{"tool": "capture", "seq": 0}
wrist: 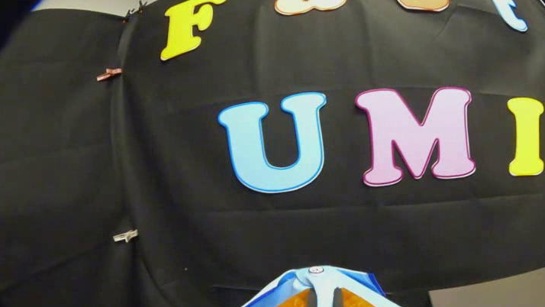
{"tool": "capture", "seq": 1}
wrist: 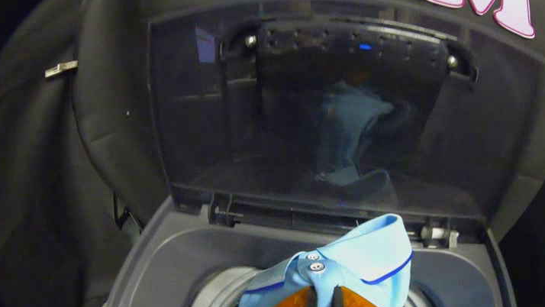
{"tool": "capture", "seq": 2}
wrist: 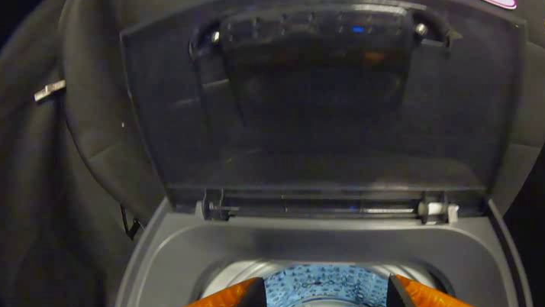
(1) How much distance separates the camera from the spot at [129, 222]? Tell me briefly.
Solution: Somewhere near 34.9 in.
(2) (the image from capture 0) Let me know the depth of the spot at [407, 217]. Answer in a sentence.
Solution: It's roughly 25.5 in from the lens.
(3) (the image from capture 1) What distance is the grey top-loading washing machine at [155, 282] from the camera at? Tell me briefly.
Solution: Somewhere near 7.5 in.
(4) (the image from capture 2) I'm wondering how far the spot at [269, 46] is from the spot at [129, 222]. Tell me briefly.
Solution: Estimated: 40.0 in.
